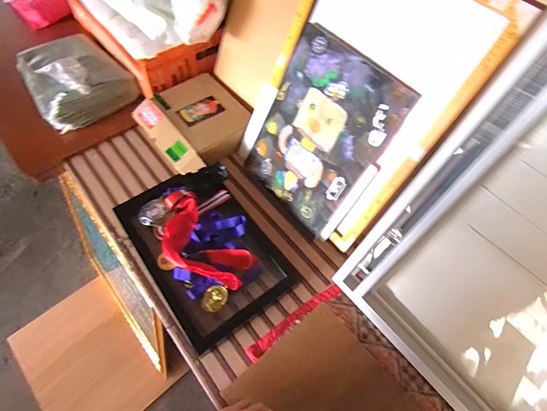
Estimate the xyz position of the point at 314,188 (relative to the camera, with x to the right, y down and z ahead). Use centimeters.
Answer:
(9.8, -4.1, 79.8)

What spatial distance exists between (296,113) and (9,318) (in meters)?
1.637

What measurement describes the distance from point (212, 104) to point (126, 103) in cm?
27.5

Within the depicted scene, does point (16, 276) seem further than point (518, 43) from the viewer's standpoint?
Yes

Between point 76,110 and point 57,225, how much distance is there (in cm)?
91.8

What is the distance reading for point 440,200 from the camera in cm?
54.9

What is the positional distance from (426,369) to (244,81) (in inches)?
36.47

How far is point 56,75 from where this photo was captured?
1024 millimetres

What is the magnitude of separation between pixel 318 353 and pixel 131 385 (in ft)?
3.194

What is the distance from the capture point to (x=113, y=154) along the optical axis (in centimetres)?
98.5

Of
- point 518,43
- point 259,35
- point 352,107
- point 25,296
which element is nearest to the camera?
point 518,43

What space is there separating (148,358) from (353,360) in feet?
3.232

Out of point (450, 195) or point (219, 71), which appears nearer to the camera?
point (450, 195)

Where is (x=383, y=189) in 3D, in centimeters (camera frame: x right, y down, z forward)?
(22.7, -3.4, 68.9)

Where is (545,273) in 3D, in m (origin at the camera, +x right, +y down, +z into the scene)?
(0.863, 0.214, 1.053)

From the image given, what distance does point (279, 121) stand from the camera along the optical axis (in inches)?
32.40

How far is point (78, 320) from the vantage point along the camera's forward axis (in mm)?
1402

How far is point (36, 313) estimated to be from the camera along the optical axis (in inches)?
60.62

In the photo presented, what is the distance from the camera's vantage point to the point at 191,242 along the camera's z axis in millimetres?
774

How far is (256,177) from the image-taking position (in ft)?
3.029

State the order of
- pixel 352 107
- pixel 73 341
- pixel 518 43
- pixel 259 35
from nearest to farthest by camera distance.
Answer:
pixel 518 43
pixel 352 107
pixel 259 35
pixel 73 341

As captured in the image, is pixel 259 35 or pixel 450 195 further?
pixel 259 35

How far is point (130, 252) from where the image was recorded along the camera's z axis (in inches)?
31.65
